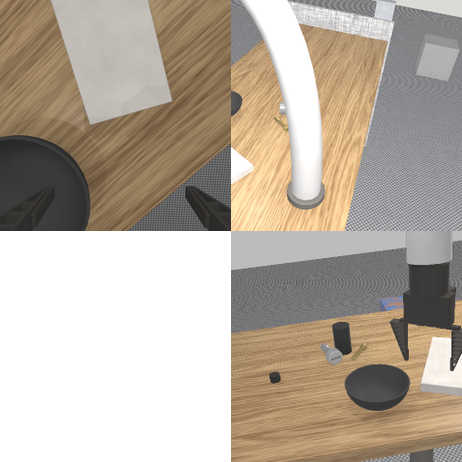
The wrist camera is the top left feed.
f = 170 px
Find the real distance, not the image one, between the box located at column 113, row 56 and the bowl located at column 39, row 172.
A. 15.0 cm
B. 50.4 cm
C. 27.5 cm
A.
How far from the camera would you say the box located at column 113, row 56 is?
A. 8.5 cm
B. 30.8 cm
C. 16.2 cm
C.
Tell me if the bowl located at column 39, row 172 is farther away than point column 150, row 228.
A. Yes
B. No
B.
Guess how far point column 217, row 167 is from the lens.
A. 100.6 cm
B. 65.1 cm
A.
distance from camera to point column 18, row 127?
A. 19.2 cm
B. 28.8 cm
A.
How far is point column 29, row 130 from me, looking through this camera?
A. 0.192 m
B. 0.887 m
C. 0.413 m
A.
